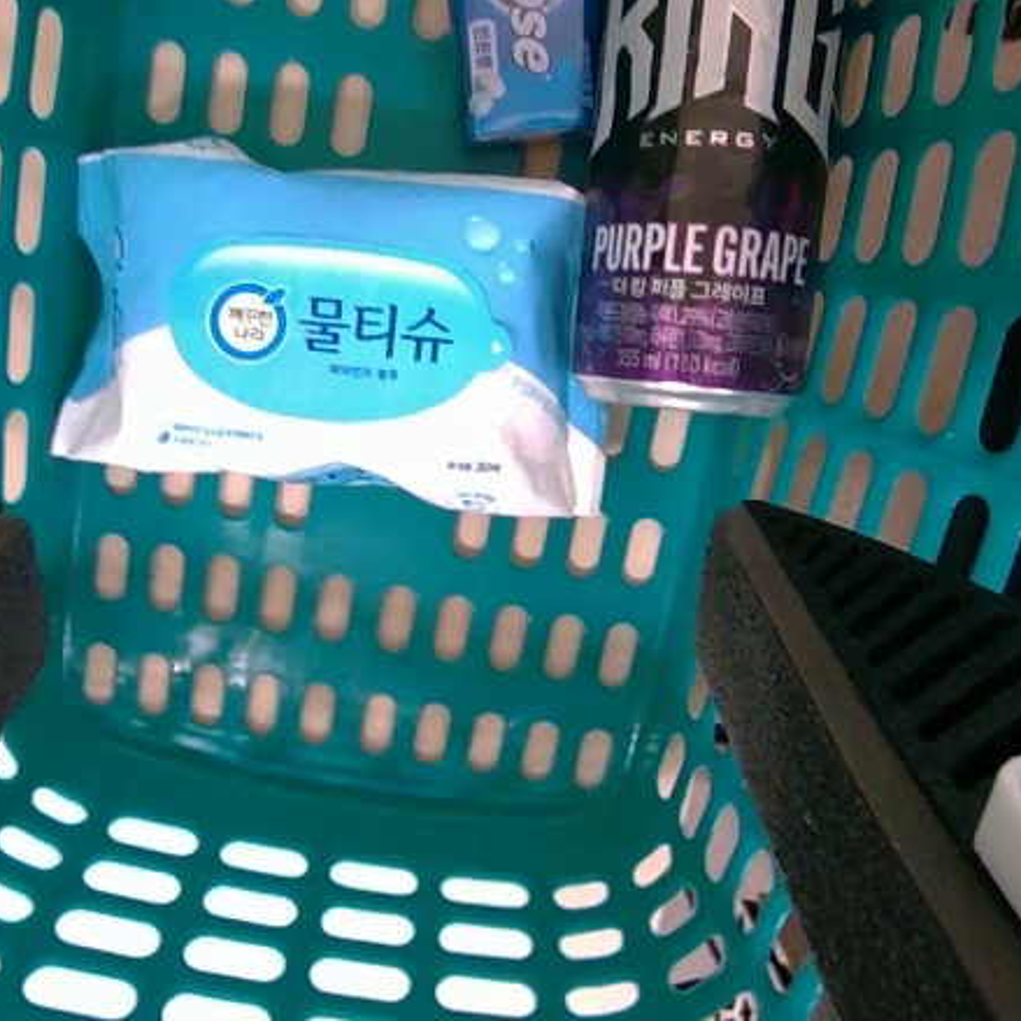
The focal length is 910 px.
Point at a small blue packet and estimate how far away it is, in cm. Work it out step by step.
Location: (522, 22)
Opposite edges: (454, 24), (591, 24)
Apparent span = 591 - 454 = 137 px
Actual span ≈ 3.4 cm
Distance = focal length · actual span / apparent span = 910 · 3.4 / 137 = 22.6 cm
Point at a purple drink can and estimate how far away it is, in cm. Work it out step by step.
Location: (710, 184)
Opposite edges: (593, 137), (826, 164)
Apparent span = √((826 - 593)² + (164 - 137)²) = 235 px
Actual span ≈ 5.3 cm
Distance = focal length · actual span / apparent span = 910 · 5.3 / 235 = 20.5 cm
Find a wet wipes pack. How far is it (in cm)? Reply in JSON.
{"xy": [331, 336], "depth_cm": 22.4}
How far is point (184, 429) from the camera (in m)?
0.227
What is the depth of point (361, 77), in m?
0.254
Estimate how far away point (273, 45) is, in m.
0.254
